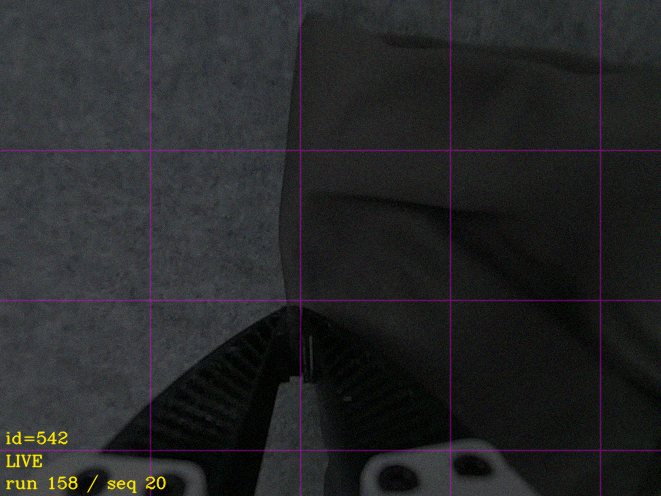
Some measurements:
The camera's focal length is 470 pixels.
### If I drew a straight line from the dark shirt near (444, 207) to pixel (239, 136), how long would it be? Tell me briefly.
61 mm

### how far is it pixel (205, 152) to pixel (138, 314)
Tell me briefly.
Best guess: 55 mm.

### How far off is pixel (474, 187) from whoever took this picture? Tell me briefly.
I'd say 128 mm.

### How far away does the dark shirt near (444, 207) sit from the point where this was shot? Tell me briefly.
About 131 mm.

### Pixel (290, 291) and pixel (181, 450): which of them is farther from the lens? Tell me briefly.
The more distant is pixel (290, 291).

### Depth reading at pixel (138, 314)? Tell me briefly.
The camera is 146 mm from pixel (138, 314).

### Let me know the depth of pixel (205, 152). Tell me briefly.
Pixel (205, 152) sits about 133 mm away.

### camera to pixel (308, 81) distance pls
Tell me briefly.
The depth is 125 mm.

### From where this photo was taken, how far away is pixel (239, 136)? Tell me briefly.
That's 132 mm.

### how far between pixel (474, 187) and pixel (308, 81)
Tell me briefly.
53 mm or so.

